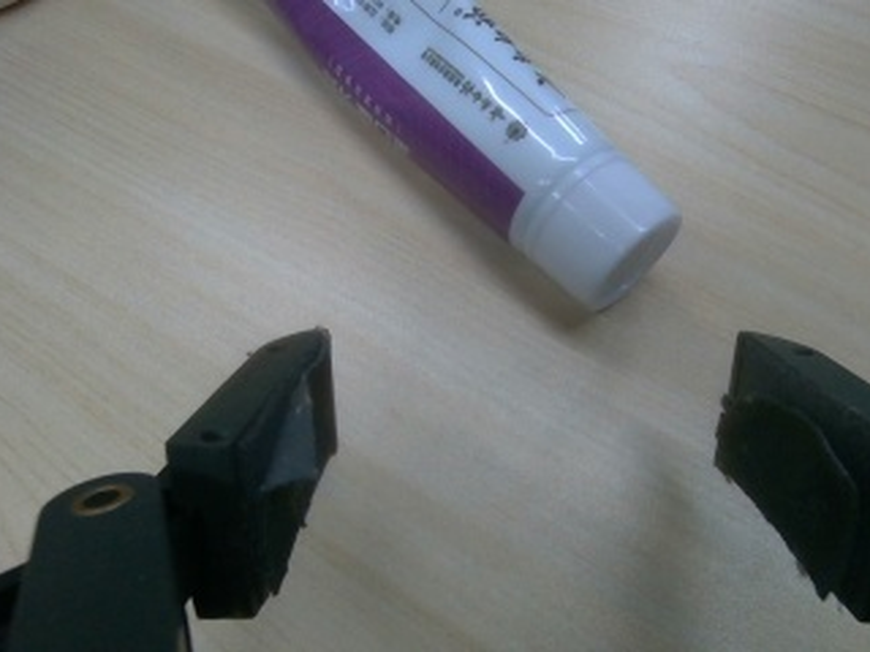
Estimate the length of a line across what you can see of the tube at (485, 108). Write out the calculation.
Actual span ≈ 3.0 cm
Endpoints: (428, 166), (528, 66)
Span in the image = √((528 − 428)² + (166 − 66)²) = 141 px
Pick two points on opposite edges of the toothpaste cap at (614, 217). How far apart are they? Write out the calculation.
Actual span ≈ 2.6 cm
Endpoints: (558, 280), (647, 181)
Span in the image = √((647 − 558)² + (280 − 181)²) = 133 px
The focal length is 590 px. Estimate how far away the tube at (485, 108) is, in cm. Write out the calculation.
Depth = focal length × actual span / span in the image = 590 × 3.0 / 141 = 12.6 cm
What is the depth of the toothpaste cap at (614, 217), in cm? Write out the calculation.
Depth = focal length × actual span / span in the image = 590 × 2.6 / 133 = 11.5 cm
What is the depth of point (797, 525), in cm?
7.7
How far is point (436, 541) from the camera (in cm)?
11.4
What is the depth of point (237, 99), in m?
0.17
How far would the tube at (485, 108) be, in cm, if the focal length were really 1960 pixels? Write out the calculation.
Depth = focal length × actual span / span in the image = 1960 × 3.0 / 141 = 41.7 cm
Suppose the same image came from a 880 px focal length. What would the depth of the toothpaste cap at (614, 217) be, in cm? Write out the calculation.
Depth = focal length × actual span / span in the image = 880 × 2.6 / 133 = 17.2 cm
